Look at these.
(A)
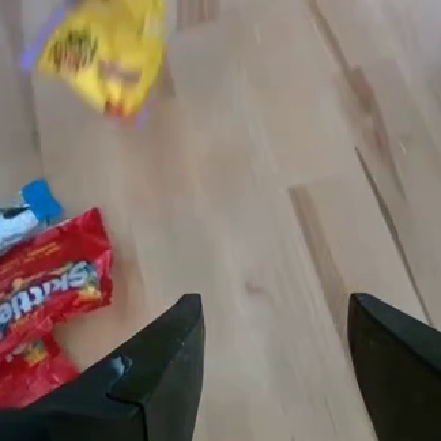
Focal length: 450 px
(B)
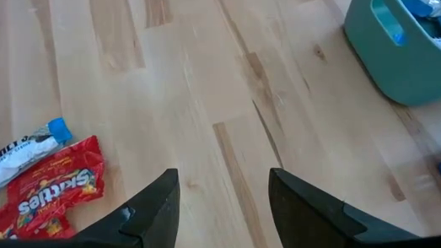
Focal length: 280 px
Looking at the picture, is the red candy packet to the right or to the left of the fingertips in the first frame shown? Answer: left
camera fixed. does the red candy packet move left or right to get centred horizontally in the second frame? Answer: right
